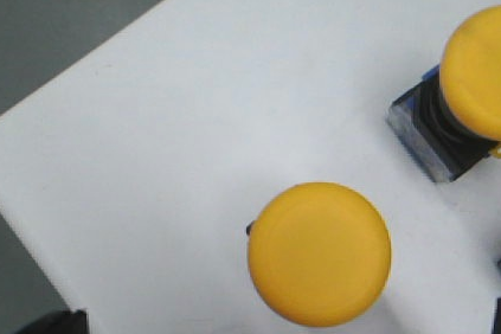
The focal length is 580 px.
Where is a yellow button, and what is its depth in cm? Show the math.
Pixel: (318, 254)
Endpoints: (319, 182), (319, 327)
Size in the image = 327 - 182 = 145 px
True size ≈ 3.8 cm
Depth = focal length * true size / size in the image = 580 * 3.8 / 145 = 15.2 cm
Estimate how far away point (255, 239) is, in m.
0.153
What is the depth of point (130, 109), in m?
0.230
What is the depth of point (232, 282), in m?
0.224
